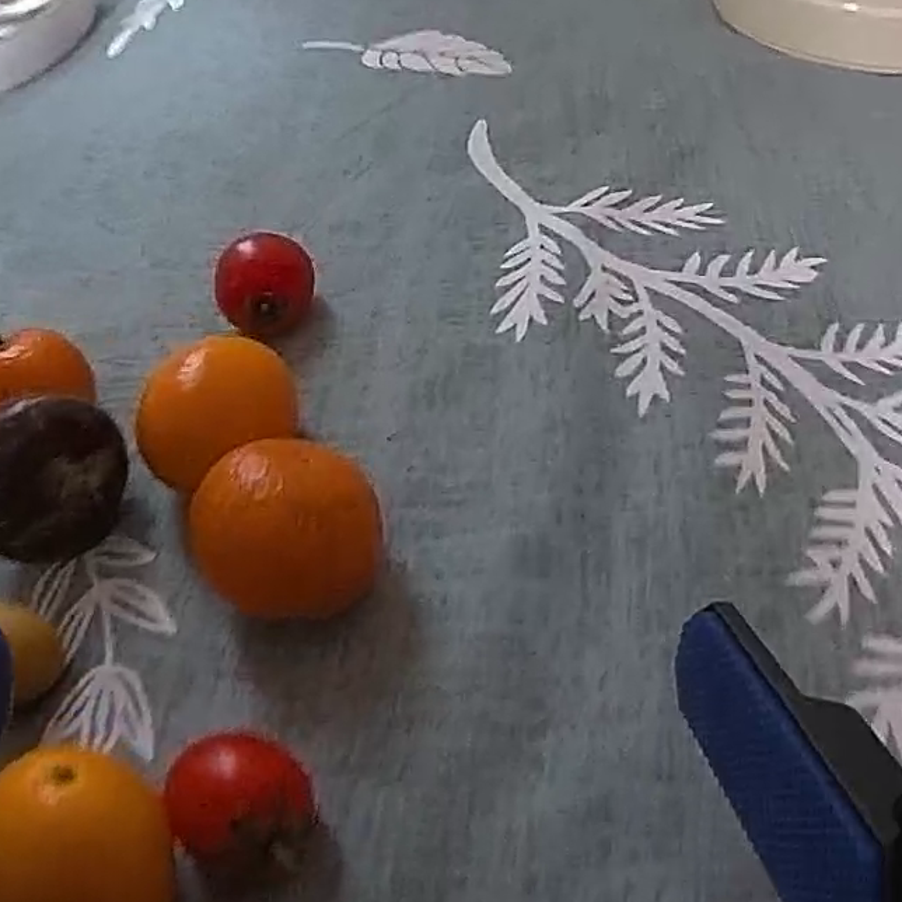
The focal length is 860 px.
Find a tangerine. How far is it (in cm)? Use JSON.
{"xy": [285, 527], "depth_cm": 16.1}
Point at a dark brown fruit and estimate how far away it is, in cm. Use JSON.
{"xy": [44, 464], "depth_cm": 18.9}
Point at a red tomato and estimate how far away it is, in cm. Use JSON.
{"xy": [238, 799], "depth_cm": 13.2}
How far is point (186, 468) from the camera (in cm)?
19.3
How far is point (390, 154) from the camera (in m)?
0.30
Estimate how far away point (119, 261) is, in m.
0.29
